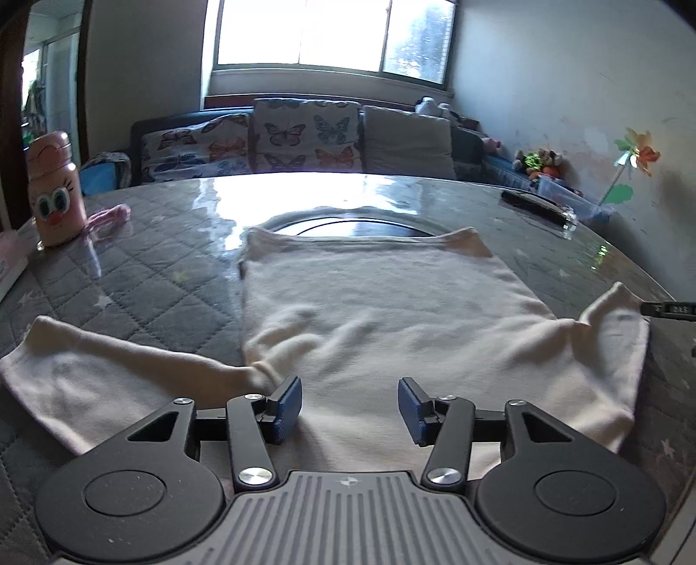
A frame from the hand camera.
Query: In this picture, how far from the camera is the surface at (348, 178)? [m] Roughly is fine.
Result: ~0.57 m.
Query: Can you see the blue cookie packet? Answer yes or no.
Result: No.
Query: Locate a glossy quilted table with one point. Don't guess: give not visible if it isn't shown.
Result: (142, 277)
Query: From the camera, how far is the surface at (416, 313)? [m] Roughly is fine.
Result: ~0.27 m.
